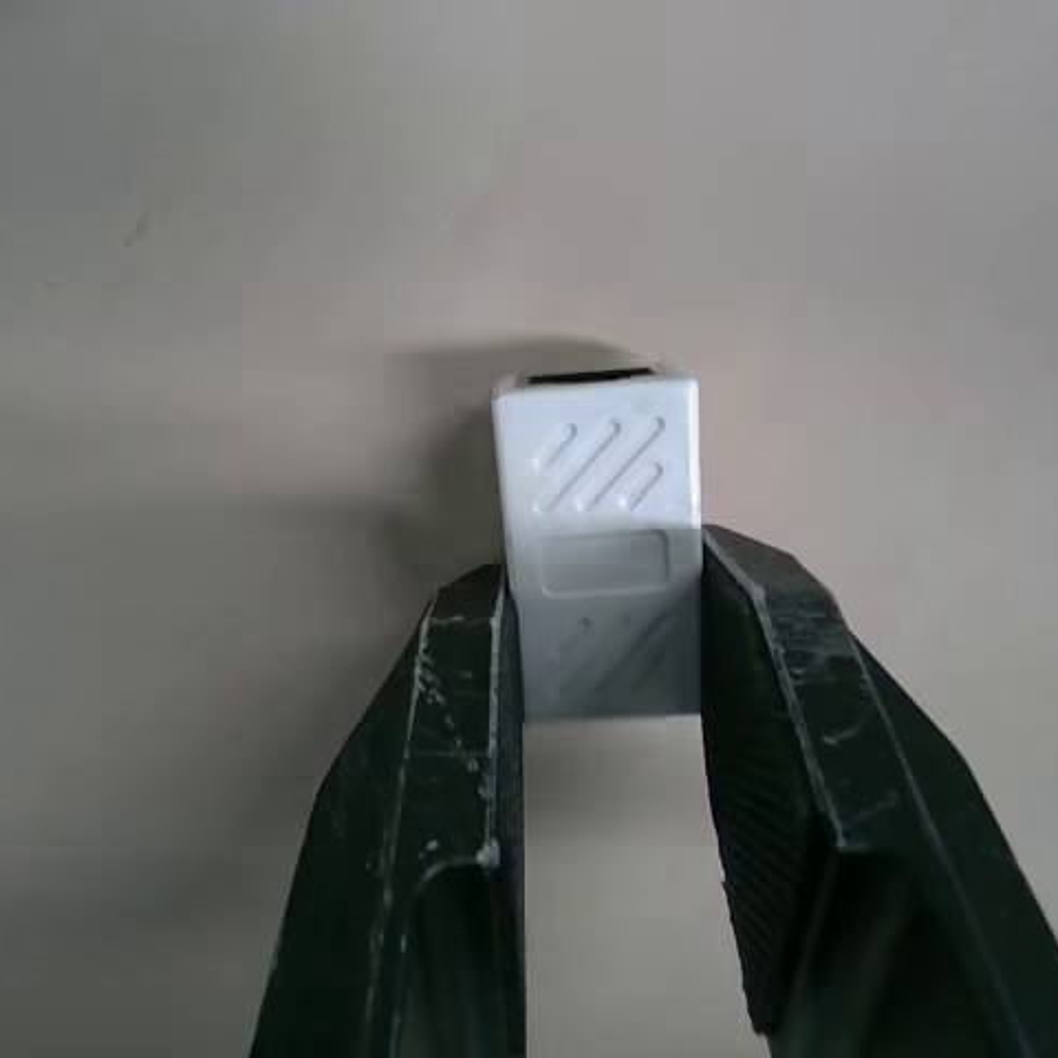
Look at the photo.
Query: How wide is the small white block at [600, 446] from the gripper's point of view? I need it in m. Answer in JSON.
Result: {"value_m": 0.019}
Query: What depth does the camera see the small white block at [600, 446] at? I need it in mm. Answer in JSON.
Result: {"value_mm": 85}
